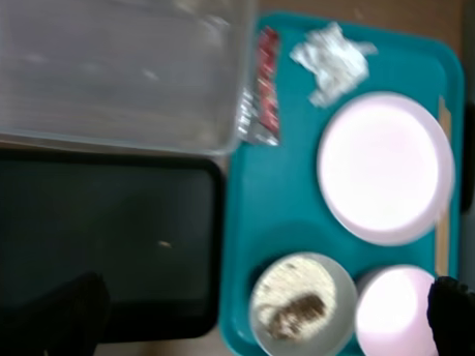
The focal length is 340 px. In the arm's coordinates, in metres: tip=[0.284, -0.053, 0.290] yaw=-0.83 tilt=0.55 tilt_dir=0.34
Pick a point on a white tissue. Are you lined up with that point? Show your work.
White tissue: pixel (332, 56)
Spot straight below the gripper: (206, 210)
Gap right in the picture ~ 0.142 m
Gap up in the picture ~ 0.185 m
Picture right, in the arm's axes = (cos(yaw), sin(yaw)) = (cos(-0.83), sin(-0.83)) = (0.675, -0.738)
Picture up, in the arm's axes = (-sin(yaw), cos(yaw)) = (0.738, 0.675)
Move = gap right * picture right + gap up * picture up = 0.142 * (0.675, -0.738) + 0.185 * (0.738, 0.675) = (0.232, 0.020) m
Goal = tip + move = (0.284, -0.053) + (0.232, 0.020) = (0.516, -0.033) m
Distance to move = sqrt(0.232**2 + 0.020**2) = 0.233 m
Lined up (within 0.02 m)? 0.233 >= 0.02, so no
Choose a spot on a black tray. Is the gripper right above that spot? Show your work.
Black tray: pixel (54, 215)
Spot straight below the gripper: (206, 210)
Gap right in the picture ~ -0.159 m
Gap up in the picture ~ -0.005 m
Picture right, in the arm's axes = (cos(yaw), sin(yaw)) = (cos(-0.83), sin(-0.83)) = (0.675, -0.738)
Picture up, in the arm's axes = (-sin(yaw), cos(yaw)) = (0.738, 0.675)
Move = gap right * picture right + gap up * picture up = -0.159 * (0.675, -0.738) + (-0.005) * (0.738, 0.675) = (-0.111, 0.114) m
Goal = tip + move = (0.284, -0.053) + (-0.111, 0.114) = (0.173, 0.061) m
Distance to move = sqrt((-0.111)**2 + 0.114**2) = 0.159 m
Lined up (within 0.02 m)? 0.159 >= 0.02, so no
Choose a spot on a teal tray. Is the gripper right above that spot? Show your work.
Teal tray: pixel (281, 223)
Spot straight below the gripper: (206, 210)
Gap right in the picture ~ 0.090 m
Gap up in the picture ~ -0.014 m
Picture right, in the arm's axes = (cos(yaw), sin(yaw)) = (cos(-0.83), sin(-0.83)) = (0.675, -0.738)
Picture up, in the arm's axes = (-sin(yaw), cos(yaw)) = (0.738, 0.675)
Move = gap right * picture right + gap up * picture up = 0.090 * (0.675, -0.738) + (-0.014) * (0.738, 0.675) = (0.050, -0.076) m
Goal = tip + move = (0.284, -0.053) + (0.050, -0.076) = (0.334, -0.129) m
Distance to move = sqrt(0.050**2 + (-0.076)**2) = 0.091 m
Lined up (within 0.02 m)? 0.091 >= 0.02, so no
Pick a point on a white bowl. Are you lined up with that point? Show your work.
White bowl: pixel (385, 157)
Spot straight below the gripper: (206, 210)
Gap right in the picture ~ 0.226 m
Gap up in the picture ~ 0.068 m
Picture right, in the arm's axes = (cos(yaw), sin(yaw)) = (cos(-0.83), sin(-0.83)) = (0.675, -0.738)
Picture up, in the arm's axes = (-sin(yaw), cos(yaw)) = (0.738, 0.675)
Move = gap right * picture right + gap up * picture up = 0.226 * (0.675, -0.738) + 0.068 * (0.738, 0.675) = (0.203, -0.121) m
Goal = tip + move = (0.284, -0.053) + (0.203, -0.121) = (0.487, -0.174) m
Distance to move = sqrt(0.203**2 + (-0.121)**2) = 0.236 m
Lined up (within 0.02 m)? 0.236 >= 0.02, so no
